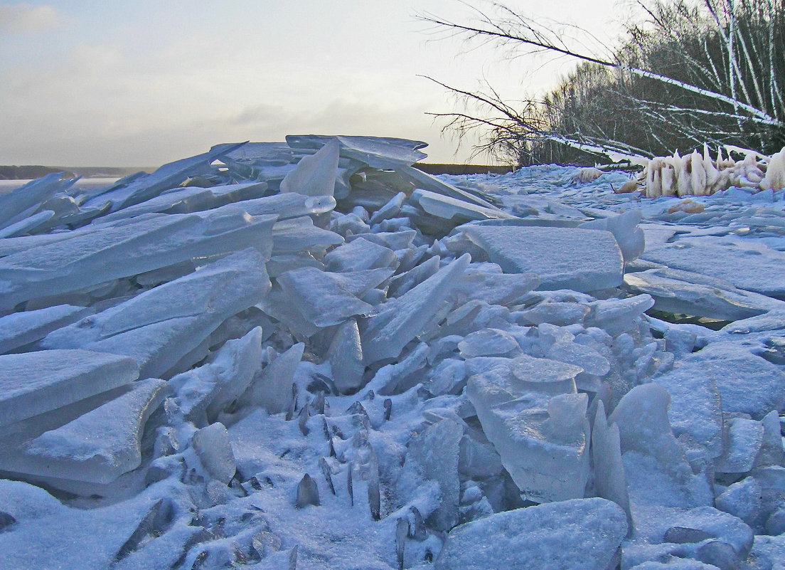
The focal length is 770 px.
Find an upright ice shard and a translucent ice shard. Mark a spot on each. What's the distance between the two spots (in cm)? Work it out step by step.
Upright ice shard: pixel (535, 425), depth: about 249.8 cm
Translucent ice shard: pixel (172, 314), depth: about 323.6 cm
Difference across the image: about 142.9 cm
Depth difference = 323.6 - 249.8 = 73.8 cm
Straight-line distance = sqrt(difference across the image^2 + depth difference^2) = sqrt(142.9^2 + 73.8^2) = 160.8 cm
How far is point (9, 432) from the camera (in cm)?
246.9
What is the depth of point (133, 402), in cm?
264.7
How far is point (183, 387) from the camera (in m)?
2.85
